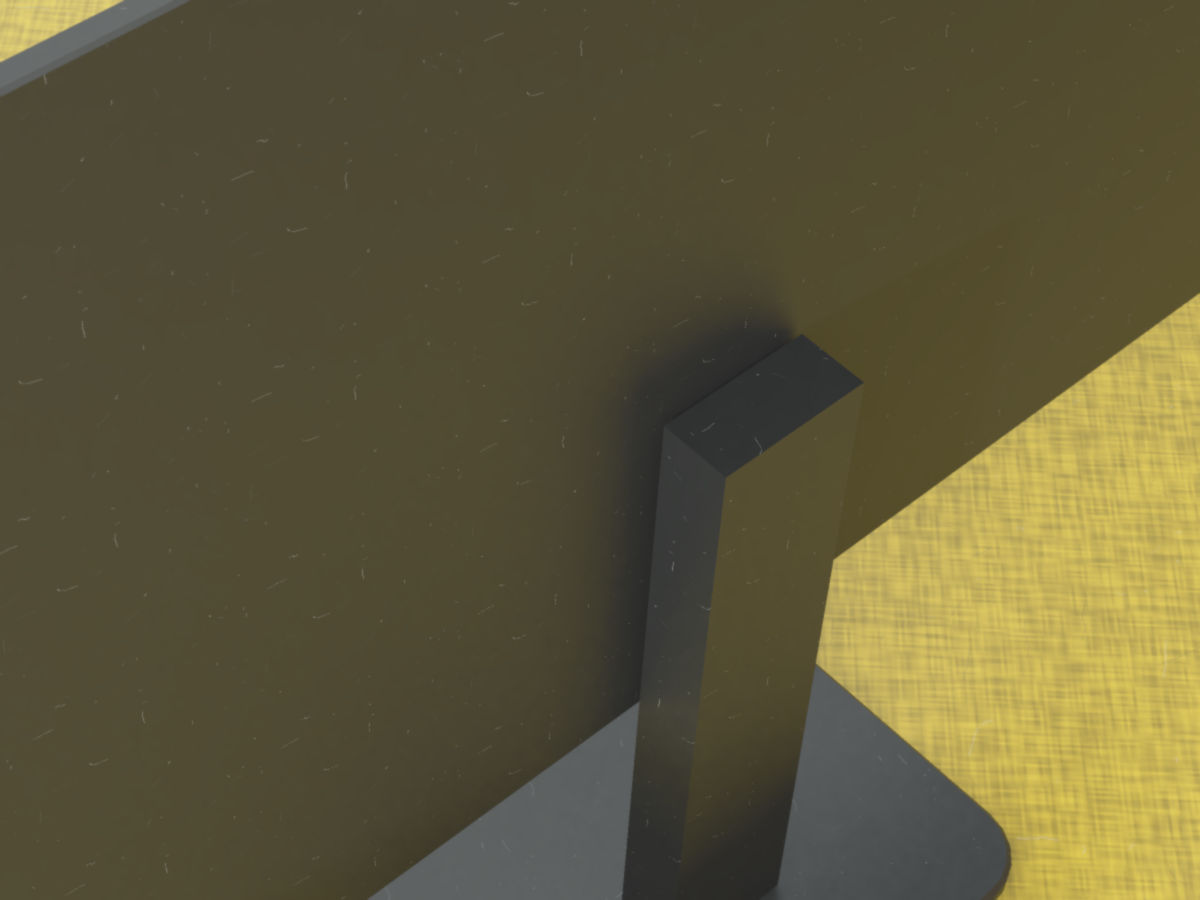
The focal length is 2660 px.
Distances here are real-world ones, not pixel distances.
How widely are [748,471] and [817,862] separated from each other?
273 millimetres

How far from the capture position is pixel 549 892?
0.958m

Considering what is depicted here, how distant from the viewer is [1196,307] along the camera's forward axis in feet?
3.867

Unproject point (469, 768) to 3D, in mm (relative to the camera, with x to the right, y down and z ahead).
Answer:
(-39, 95, 793)

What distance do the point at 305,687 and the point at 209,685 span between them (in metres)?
0.039

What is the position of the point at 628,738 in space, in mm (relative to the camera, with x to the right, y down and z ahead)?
(11, 109, 1003)

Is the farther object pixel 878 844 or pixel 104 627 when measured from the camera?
pixel 878 844

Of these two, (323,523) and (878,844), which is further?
(878,844)

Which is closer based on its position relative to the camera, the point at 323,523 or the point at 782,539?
the point at 323,523

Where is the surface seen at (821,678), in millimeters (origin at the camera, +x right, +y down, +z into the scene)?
(85, 88, 1025)

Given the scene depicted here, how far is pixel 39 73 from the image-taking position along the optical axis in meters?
0.494

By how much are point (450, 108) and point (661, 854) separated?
0.373m

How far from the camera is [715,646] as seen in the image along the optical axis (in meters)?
0.798

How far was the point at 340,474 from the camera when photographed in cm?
64.7

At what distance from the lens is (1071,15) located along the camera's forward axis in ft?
2.537

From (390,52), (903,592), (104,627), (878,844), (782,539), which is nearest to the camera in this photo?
(390,52)

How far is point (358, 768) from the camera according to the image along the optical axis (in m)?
0.744

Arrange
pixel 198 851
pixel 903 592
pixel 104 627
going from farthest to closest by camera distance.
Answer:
pixel 903 592
pixel 198 851
pixel 104 627

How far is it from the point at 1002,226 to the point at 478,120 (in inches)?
10.77

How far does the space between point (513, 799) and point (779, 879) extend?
0.102m

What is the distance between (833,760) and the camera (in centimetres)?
100.0

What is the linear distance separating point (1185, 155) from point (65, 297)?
47.4 centimetres

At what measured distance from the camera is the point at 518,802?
98.2cm
